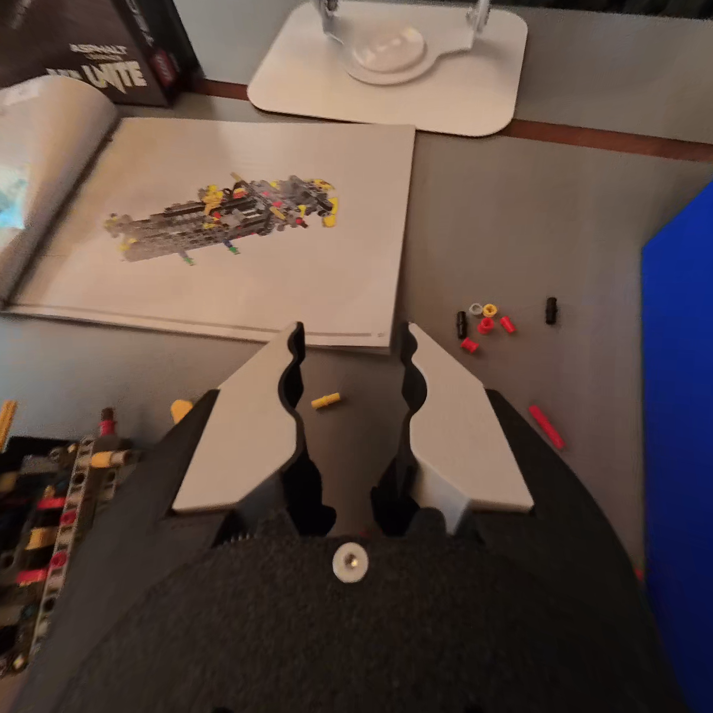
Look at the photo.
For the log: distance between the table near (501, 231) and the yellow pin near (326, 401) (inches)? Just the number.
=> 6.4
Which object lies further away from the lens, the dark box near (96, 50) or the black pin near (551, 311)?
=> dark box
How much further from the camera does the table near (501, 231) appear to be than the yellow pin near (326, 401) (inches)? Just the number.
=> 1.4
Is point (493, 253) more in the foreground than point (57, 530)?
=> no
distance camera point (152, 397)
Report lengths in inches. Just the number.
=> 7.0
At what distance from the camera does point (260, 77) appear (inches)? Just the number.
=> 10.6
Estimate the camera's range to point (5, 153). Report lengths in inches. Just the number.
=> 9.1
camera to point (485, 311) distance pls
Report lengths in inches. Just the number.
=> 7.1
